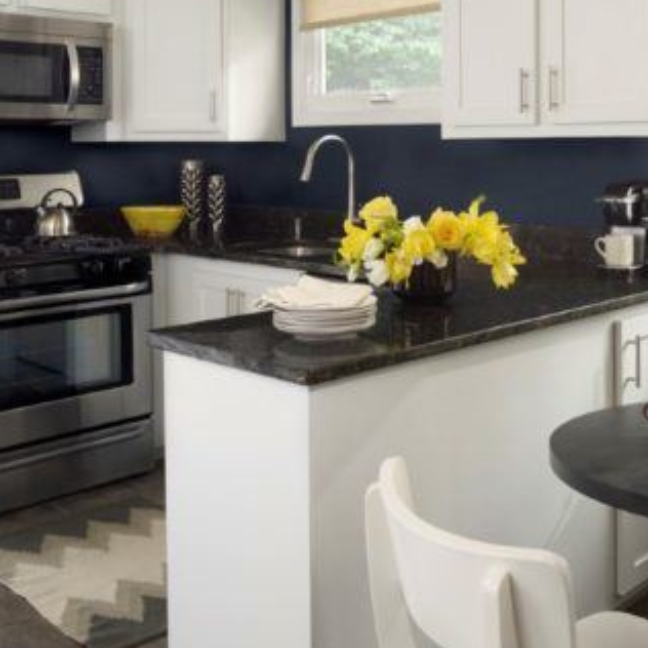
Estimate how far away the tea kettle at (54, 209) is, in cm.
423.8
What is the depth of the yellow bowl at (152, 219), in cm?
460.5
